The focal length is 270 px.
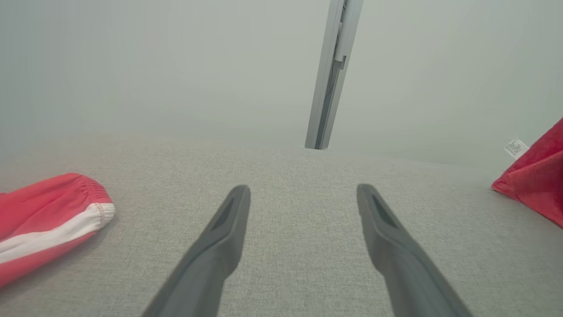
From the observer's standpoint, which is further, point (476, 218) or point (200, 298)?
point (476, 218)

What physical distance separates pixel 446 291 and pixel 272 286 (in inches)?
6.98

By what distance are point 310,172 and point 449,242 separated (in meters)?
0.194

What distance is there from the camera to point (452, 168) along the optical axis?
1.580 ft

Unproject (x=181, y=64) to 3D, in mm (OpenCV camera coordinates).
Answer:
(-239, -225, 682)

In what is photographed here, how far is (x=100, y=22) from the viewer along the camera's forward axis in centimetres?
63.8

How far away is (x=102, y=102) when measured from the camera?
28.39 inches

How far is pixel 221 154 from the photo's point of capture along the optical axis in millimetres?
413

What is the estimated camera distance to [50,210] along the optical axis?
0.744 ft

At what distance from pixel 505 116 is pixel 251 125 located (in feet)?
2.429

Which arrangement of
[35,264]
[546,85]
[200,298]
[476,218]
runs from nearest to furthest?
[200,298] → [35,264] → [476,218] → [546,85]

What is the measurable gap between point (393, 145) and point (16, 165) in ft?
2.613

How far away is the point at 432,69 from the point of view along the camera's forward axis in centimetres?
68.3

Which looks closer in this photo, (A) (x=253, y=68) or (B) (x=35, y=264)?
(B) (x=35, y=264)

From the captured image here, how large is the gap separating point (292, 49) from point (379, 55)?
0.729 feet

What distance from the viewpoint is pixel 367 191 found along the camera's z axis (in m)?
0.098

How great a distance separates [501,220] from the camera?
0.324m

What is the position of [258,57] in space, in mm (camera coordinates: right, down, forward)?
(-55, -243, 674)

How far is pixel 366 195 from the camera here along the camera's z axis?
3.79 inches

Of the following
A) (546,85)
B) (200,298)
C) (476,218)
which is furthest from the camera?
(546,85)

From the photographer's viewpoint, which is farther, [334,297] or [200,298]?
[334,297]

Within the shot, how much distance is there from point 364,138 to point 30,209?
28.37 inches

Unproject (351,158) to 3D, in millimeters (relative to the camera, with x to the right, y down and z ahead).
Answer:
(120, 0, 454)
